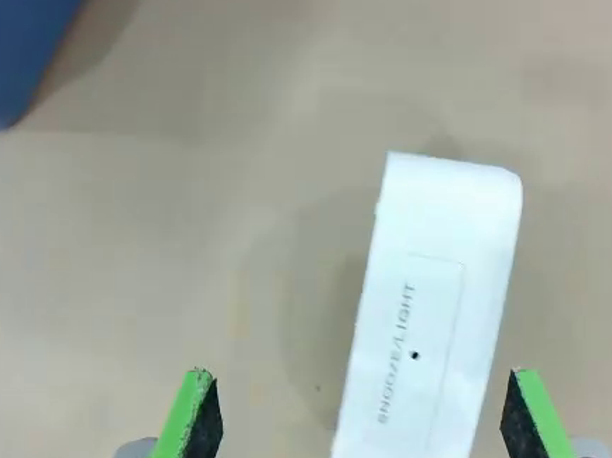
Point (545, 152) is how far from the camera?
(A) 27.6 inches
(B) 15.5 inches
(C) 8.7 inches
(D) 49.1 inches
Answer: C
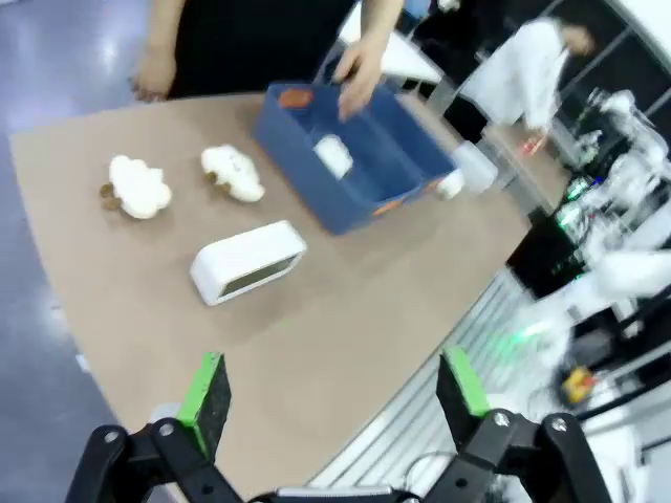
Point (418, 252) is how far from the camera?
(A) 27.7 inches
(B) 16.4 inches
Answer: A
